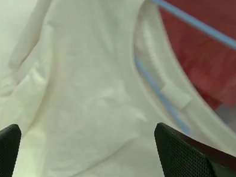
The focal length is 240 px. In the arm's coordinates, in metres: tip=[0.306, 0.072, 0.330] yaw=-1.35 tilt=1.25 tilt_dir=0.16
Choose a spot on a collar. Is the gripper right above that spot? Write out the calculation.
Collar: pixel (157, 77)
Where the gripper would land: (63, 159)
Gap right in the picture ≈ 0.089 m
Gap up in the picture ≈ 0.074 m
Picture right, in the arm's axes = (cos(yaw), sin(yaw)) = (cos(-1.35), sin(-1.35)) = (0.219, -0.976)
Picture up, in the arm's axes = (-sin(yaw), cos(yaw)) = (0.976, 0.219)
Move = gap right × picture right + gap up × picture up = 0.089 × (0.219, -0.976) + 0.074 × (0.976, 0.219) = (0.092, -0.071) m
New position = tip + move = (0.306, 0.072) + (0.092, -0.071) = (0.398, 0.001) m
Distance to move = √(0.092² + (-0.071)²) = 0.116 m
Lined up (within 0.02 m)? 0.116 ≥ 0.02, so no
